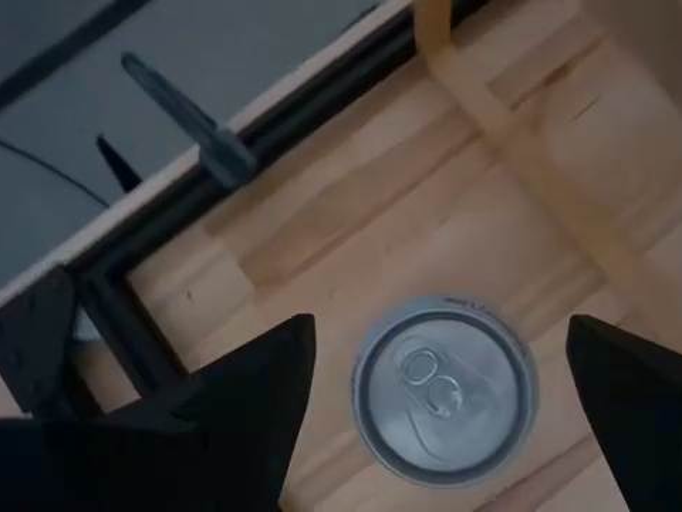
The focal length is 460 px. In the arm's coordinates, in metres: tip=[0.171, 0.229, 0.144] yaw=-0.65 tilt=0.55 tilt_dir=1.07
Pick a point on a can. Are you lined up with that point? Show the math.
Can: at (444, 376)
Where the gripper would land: (451, 342)
Error right in the image ≈ -0.002 m
Error up in the image ≈ -0.009 m
Image right, in the arm's axes = (cos(yaw), sin(yaw)) = (cos(-0.65), sin(-0.65)) = (0.796, -0.605)
Image up, in the arm's axes = (-sin(yaw), cos(yaw)) = (0.605, 0.796)
Move = error right * image right + error up * image up = -0.002 * (0.796, -0.605) + (-0.009) * (0.605, 0.796) = (-0.007, -0.006) m
Goal = tip + move = (0.171, 0.229) + (-0.007, -0.006) = (0.164, 0.223) m
Length of the move = sqrt((-0.007)^2 + (-0.006)^2) = 0.009 m
Lined up (within 0.02 m)? 0.009 < 0.02, so yes
